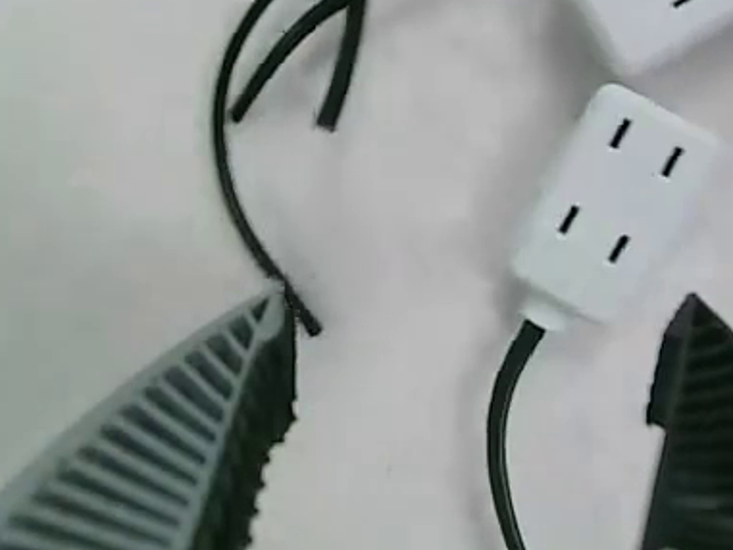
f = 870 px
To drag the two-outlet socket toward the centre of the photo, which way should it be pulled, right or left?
left

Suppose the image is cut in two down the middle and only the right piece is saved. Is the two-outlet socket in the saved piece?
yes

